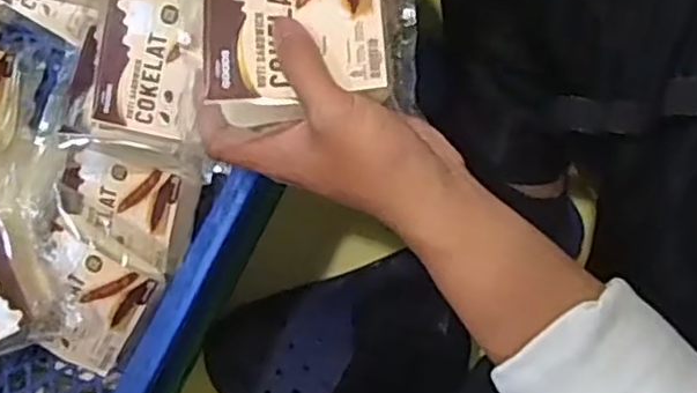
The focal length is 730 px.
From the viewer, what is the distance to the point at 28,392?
594 millimetres

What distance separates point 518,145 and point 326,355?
0.825 ft

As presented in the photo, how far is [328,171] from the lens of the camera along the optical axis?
1.130ft

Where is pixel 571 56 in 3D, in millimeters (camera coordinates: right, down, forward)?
(161, -104, 528)

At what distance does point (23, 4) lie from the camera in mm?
553

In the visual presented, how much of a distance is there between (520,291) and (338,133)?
11.0 centimetres

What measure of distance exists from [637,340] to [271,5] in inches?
9.18

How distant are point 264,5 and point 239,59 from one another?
0.032m

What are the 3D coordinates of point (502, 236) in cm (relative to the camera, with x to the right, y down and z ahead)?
(7.2, 1.6, 35.4)

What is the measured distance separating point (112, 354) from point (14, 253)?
0.105 m

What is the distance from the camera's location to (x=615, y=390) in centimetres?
33.7

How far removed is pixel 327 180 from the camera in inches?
13.75

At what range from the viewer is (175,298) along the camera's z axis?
465 mm

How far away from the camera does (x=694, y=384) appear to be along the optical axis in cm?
34.3

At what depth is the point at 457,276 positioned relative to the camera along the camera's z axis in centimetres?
34.4

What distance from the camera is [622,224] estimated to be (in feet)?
1.679

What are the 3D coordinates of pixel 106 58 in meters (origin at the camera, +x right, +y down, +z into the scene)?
(-0.161, -0.093, 0.473)
